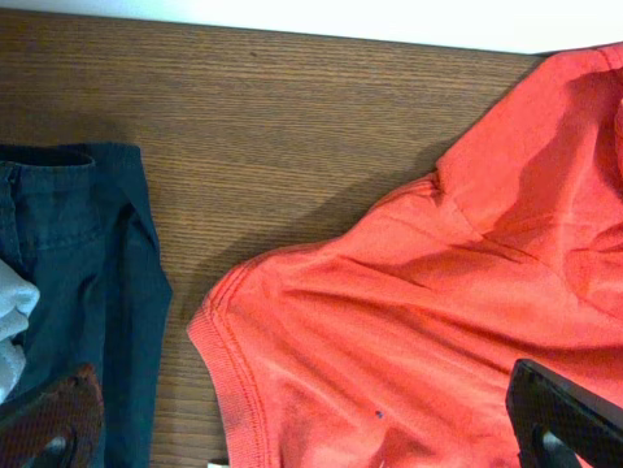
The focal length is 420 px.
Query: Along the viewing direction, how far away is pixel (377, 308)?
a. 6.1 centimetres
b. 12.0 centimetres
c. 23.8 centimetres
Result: c
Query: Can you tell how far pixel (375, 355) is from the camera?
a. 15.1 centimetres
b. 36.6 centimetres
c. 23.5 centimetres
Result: c
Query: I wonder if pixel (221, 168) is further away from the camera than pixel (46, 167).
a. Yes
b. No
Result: a
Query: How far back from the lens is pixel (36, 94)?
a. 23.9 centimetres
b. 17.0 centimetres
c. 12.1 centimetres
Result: a
